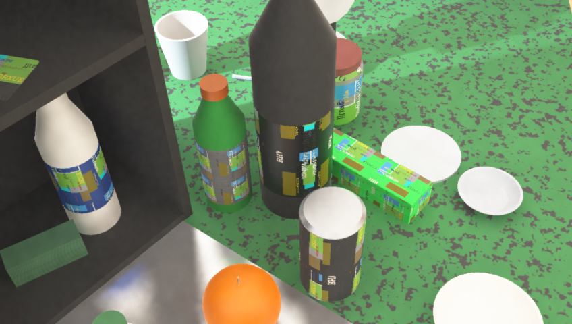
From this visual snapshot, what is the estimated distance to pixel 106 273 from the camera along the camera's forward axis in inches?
27.82

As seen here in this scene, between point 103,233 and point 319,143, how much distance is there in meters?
0.278

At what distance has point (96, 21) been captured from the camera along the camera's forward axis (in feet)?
1.937

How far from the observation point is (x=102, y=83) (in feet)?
2.314

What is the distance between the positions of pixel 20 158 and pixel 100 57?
0.271 metres

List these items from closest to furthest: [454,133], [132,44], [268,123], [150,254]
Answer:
[132,44] → [268,123] → [150,254] → [454,133]

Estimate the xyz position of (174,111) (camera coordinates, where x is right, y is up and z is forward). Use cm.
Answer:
(-16.0, 7.2, 90.8)

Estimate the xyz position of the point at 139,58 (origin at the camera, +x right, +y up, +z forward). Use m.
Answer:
(-0.140, 0.099, 0.607)

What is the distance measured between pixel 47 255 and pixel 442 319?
16.86 inches

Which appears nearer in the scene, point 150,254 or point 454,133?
point 150,254

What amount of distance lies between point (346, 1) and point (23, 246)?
0.514m

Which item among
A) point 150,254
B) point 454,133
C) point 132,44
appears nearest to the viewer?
point 132,44

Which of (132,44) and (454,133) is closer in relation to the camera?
(132,44)

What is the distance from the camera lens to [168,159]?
2.298 feet

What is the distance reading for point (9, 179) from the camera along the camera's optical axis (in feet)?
2.487

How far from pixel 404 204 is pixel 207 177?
0.233 metres

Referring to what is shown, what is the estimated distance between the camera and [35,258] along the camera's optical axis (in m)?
0.686

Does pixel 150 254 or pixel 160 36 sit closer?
pixel 150 254

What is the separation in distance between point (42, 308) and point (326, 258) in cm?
31.1

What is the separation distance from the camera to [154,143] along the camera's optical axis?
27.62 inches

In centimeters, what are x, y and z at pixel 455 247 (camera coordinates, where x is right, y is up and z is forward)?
(19.7, -9.9, 73.4)

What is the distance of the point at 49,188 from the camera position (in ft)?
2.612

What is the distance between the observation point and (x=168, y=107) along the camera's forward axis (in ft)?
2.128
